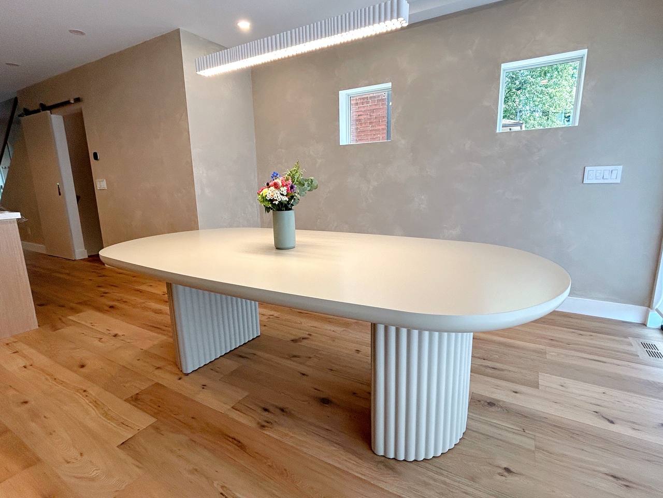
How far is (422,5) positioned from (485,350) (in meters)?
2.71

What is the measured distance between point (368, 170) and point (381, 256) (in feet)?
6.83

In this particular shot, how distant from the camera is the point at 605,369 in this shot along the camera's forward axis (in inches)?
75.3

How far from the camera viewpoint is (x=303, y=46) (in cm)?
212

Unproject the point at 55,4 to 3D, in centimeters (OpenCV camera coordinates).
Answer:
(-223, -197, 264)

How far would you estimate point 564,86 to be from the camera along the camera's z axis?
2562 millimetres

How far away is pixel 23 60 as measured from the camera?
379 cm

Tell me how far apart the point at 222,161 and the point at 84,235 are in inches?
125

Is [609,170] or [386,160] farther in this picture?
[386,160]

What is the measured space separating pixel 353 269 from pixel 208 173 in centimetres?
288

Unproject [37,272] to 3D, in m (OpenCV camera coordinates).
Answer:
(-3.94, 0.31, 4.39)

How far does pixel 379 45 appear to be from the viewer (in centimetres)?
312

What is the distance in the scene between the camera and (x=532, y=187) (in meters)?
2.70

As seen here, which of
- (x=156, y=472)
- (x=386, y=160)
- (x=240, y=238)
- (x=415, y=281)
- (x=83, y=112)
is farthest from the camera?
(x=83, y=112)

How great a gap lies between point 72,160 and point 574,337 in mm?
6568

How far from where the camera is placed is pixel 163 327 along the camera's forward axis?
8.62 ft

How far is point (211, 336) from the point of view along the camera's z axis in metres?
2.08

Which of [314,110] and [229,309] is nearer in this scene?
[229,309]

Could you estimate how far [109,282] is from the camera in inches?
151

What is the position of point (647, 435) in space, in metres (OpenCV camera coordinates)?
(1.36, 0.80, 1.41)

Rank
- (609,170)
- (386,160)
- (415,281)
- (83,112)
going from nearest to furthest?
(415,281)
(609,170)
(386,160)
(83,112)

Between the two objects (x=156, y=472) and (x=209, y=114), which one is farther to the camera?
(x=209, y=114)

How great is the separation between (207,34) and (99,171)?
2.35 m
